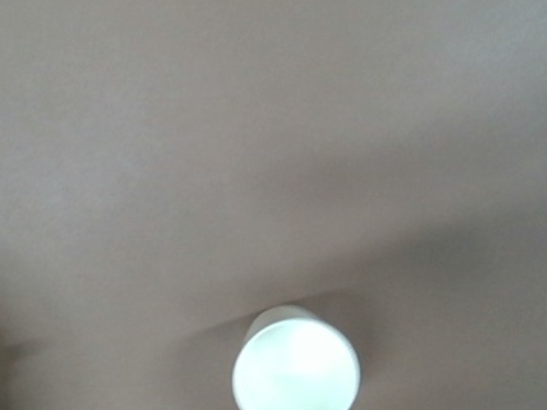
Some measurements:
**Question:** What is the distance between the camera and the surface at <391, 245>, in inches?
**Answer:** 17.6

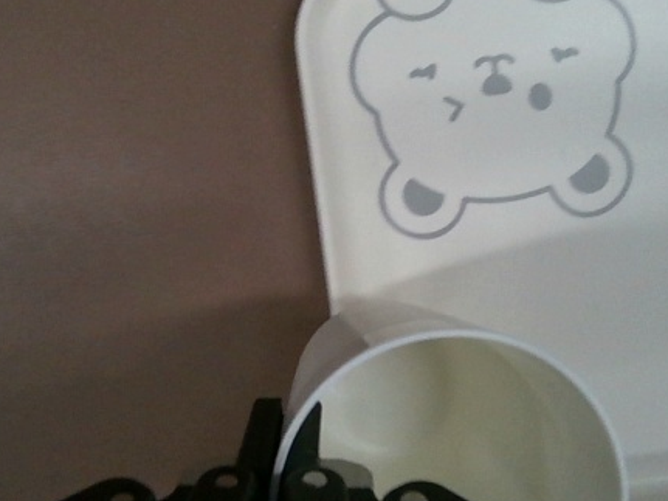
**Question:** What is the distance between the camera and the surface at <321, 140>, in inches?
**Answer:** 8.5

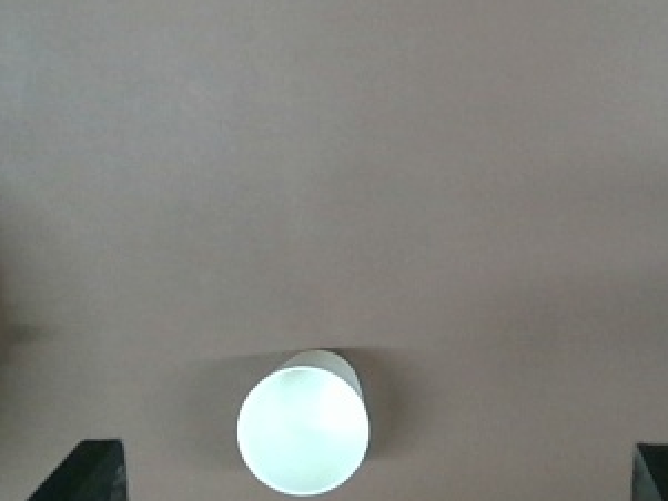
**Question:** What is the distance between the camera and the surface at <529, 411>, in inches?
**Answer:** 23.3

